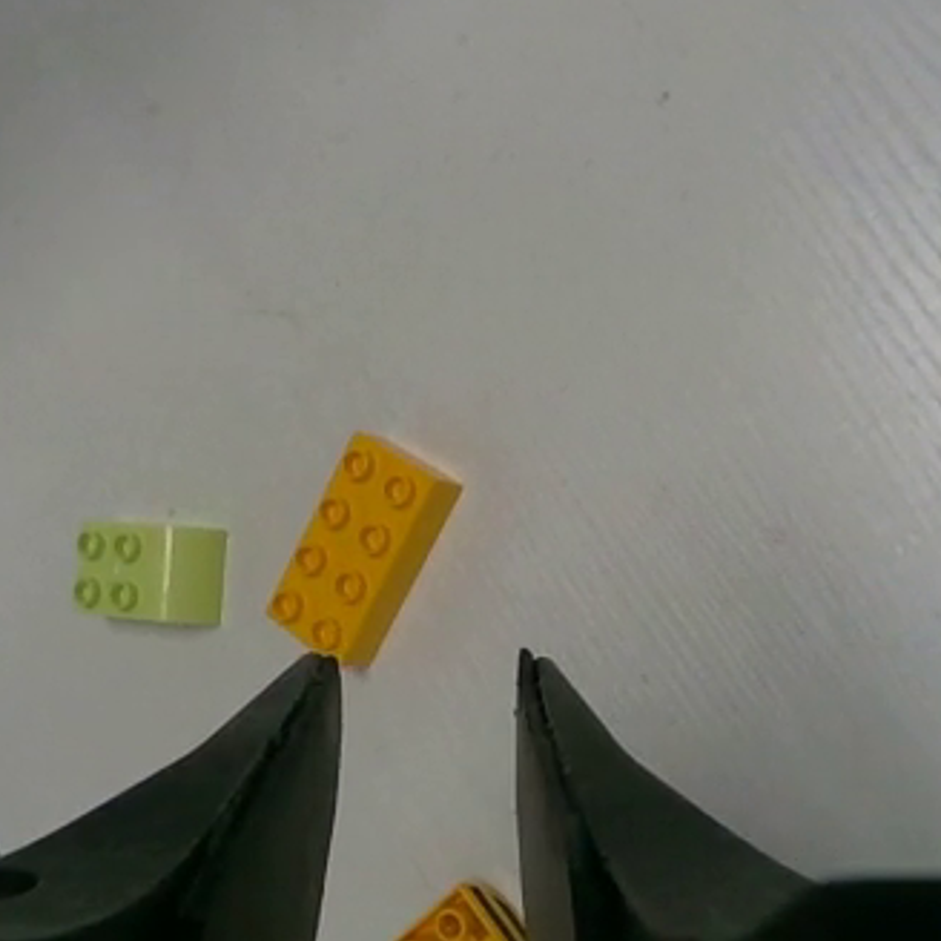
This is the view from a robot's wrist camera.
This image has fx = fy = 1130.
Give me the range from the camera to the orange lego located at (388, 503). Report lengths in metres. Roughly is fine. Use a full sentence. From the look of it, the orange lego located at (388, 503) is 0.33 m from the camera.
How much more must the gripper move forward for its fingers to be level with the lime green lego located at (144, 569) in metres? Roughly is fine. Use a full sentence. The lime green lego located at (144, 569) lies ahead of the gripper tips, along the gripper axis, by 0.15 m.
What lateral correction lines the TCP up with the lime green lego located at (144, 569) in metres? Roughly is fine. Use a full sentence. To be in line with the lime green lego located at (144, 569), the fingertips should slide 0.10 m left.
